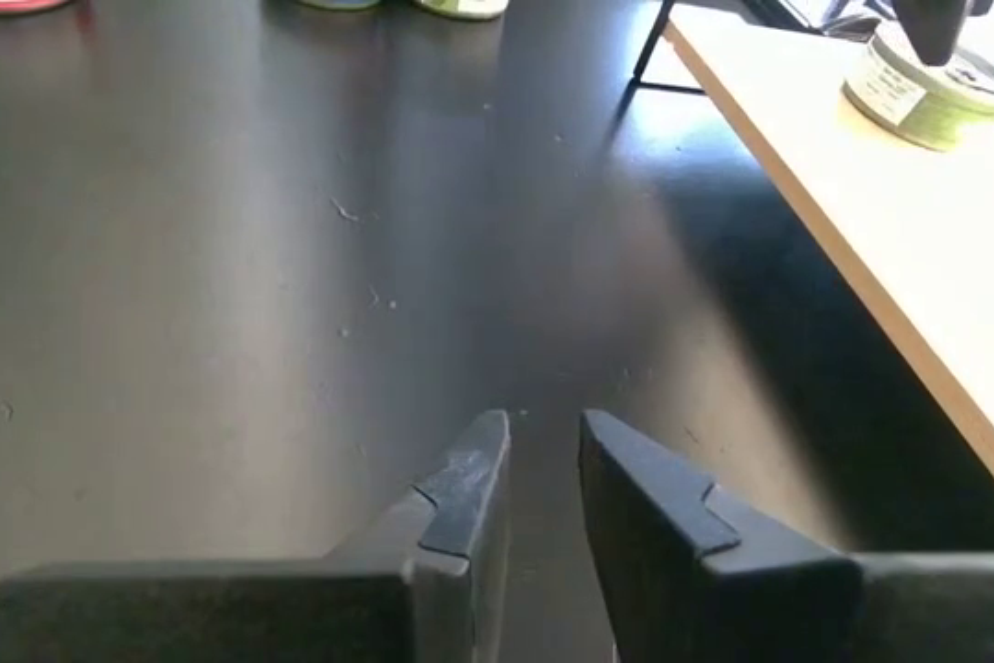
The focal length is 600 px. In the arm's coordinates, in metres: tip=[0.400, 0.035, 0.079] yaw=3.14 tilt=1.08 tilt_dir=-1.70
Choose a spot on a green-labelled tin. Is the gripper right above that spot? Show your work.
Green-labelled tin: at (936, 104)
Going straight down, the gripper lands at: (469, 582)
Gap right in the image ≈ 0.236 m
Gap up in the image ≈ 0.246 m
Image right, in the arm's axes = (cos(yaw), sin(yaw)) = (cos(3.14), sin(3.14)) = (-1.000, 0.002)
Image up, in the arm's axes = (-sin(yaw), cos(yaw)) = (-0.002, -1.000)
Move = gap right × image right + gap up × image up = 0.236 × (-1.000, 0.002) + 0.246 × (-0.002, -1.000) = (-0.236, -0.246) m
Goal = tip + move = (0.400, 0.035) + (-0.236, -0.246) = (0.164, -0.211) m
Length of the move = √((-0.236)² + (-0.246)²) = 0.341 m
Lined up (within 0.02 m)? 0.341 ≥ 0.02, so no
